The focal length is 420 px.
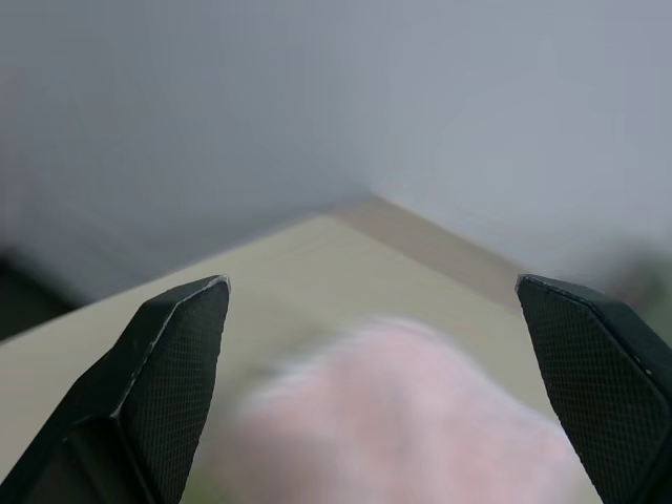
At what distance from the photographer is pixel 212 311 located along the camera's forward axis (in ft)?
0.301

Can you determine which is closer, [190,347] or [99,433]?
[99,433]

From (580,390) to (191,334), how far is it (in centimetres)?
7.3

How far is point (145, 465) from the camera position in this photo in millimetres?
60

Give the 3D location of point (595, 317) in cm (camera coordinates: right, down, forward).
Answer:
(4.5, 1.1, 7.2)

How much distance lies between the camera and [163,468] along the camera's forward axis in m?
0.065

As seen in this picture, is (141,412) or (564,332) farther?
(564,332)

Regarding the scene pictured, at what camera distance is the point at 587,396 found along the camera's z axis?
2.89 inches

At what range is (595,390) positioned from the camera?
0.071 meters

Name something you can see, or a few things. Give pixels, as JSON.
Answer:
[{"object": "blurred pink towel", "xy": [420, 420]}]

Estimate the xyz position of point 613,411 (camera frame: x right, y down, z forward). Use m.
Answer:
(0.045, 0.026, 0.067)

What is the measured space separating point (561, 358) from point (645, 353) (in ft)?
0.066

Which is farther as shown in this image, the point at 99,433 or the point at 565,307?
the point at 565,307

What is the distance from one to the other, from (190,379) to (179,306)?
0.046 ft

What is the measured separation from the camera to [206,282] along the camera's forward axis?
9.3 cm

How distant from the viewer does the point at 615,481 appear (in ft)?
0.215

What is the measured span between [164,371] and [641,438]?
7.4 centimetres

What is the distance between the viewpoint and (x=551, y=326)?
0.283 ft
